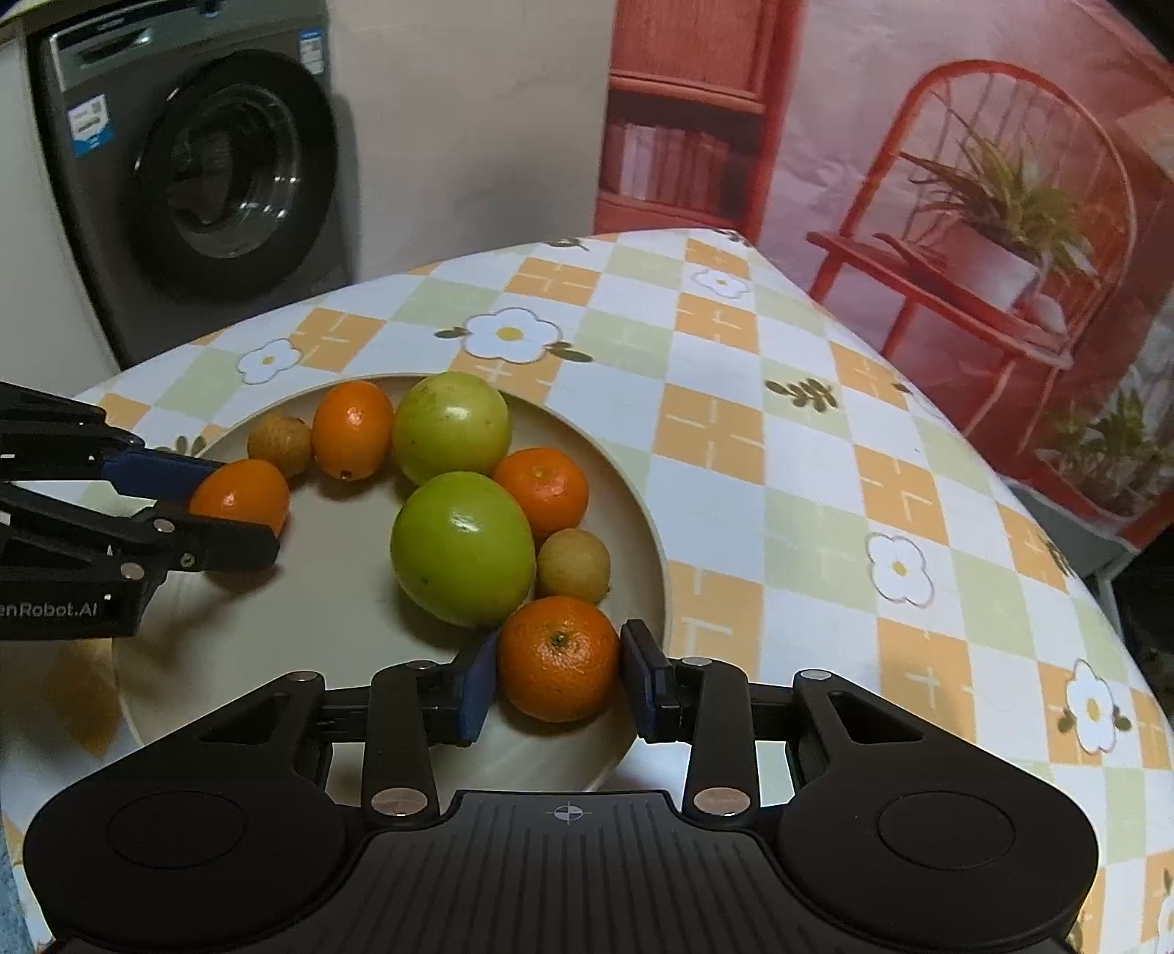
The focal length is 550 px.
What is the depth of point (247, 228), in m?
0.834
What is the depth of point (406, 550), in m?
0.138
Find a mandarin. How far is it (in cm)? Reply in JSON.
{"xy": [558, 656], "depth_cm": 12.4}
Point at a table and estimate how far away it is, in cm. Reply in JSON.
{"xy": [807, 468], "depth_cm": 25.2}
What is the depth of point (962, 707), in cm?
17.7
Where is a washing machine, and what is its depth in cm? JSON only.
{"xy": [204, 161], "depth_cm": 73.1}
